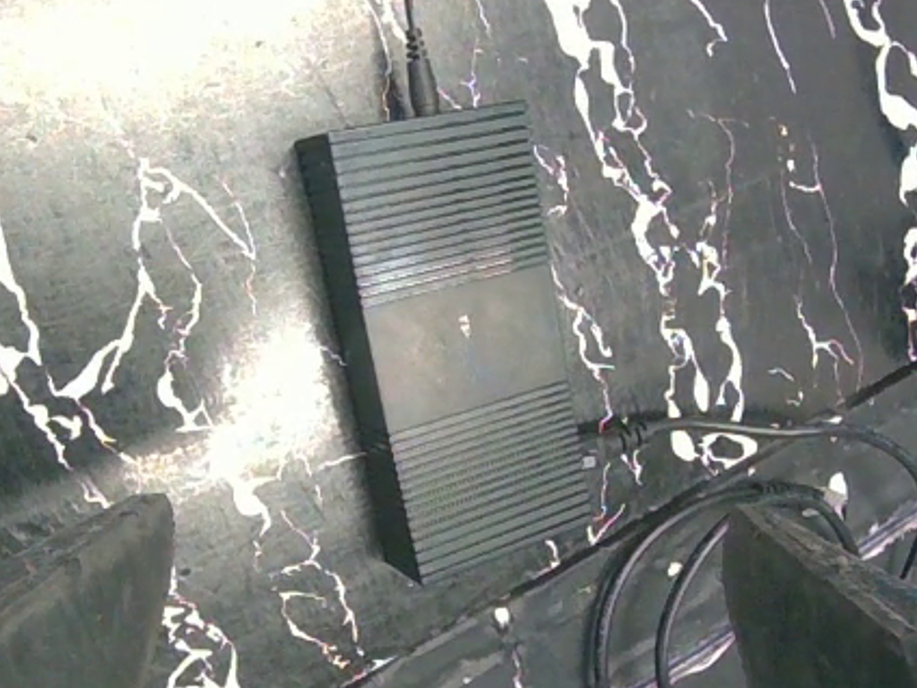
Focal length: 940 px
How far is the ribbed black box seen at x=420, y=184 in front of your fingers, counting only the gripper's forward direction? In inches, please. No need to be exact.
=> 6 in
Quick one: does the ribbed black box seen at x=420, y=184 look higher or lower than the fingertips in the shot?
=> higher
